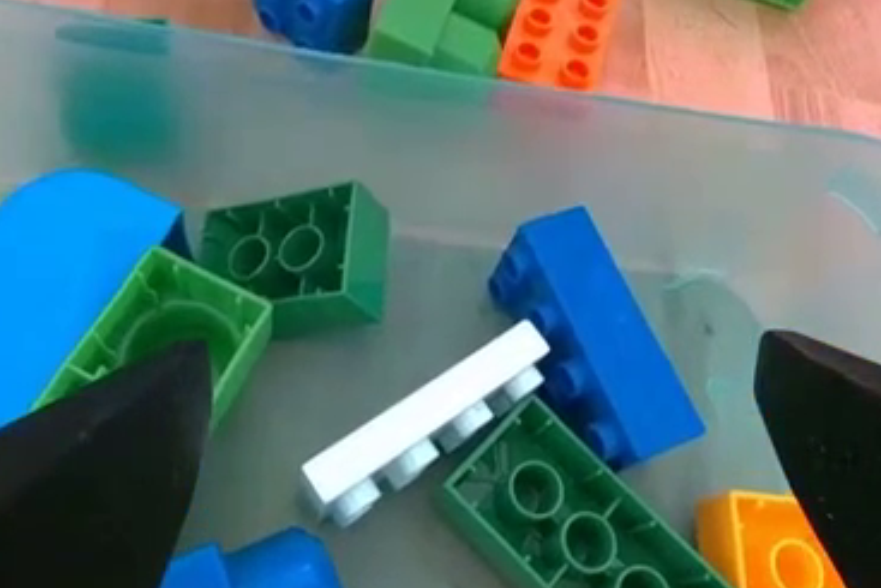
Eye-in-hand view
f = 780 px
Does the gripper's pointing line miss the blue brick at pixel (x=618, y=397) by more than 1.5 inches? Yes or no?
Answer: Yes
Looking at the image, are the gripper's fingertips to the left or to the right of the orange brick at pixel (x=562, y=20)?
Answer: Left
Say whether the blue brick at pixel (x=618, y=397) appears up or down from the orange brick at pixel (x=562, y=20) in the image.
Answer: Down
